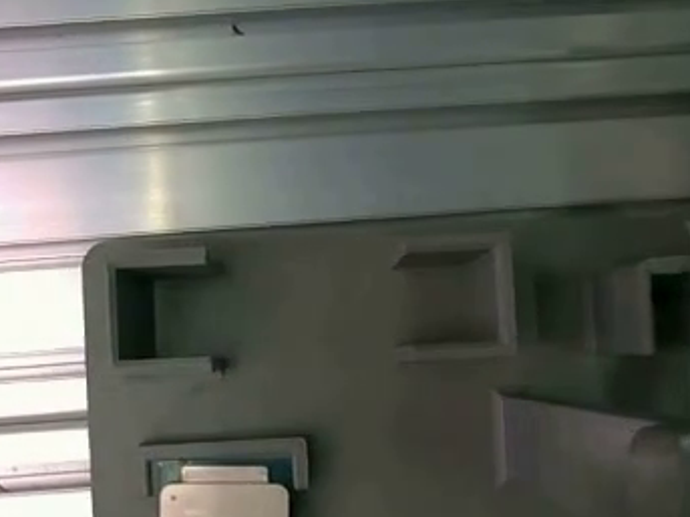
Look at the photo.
**At which pixel can you see the slotted metal worktop, and how far away, in cm? It may not be in the frame, in which case answer 'unknown'.**
(274, 23), 30 centimeters

**Does the photo show a grey holder tray? (yes/no)**
Yes.

